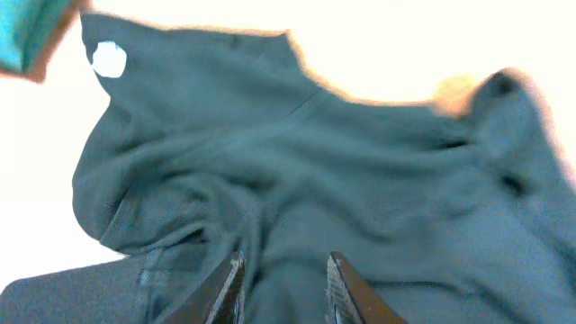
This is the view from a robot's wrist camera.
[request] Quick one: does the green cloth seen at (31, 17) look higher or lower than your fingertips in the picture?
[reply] Higher
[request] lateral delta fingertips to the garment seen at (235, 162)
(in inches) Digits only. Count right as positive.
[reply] -1.4
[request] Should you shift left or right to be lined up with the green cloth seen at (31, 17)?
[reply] left
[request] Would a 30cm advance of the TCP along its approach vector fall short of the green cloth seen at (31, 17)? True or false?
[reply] False
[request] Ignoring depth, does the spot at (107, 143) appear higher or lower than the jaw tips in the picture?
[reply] Higher
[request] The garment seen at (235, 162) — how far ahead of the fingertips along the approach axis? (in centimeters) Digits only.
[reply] 11.2
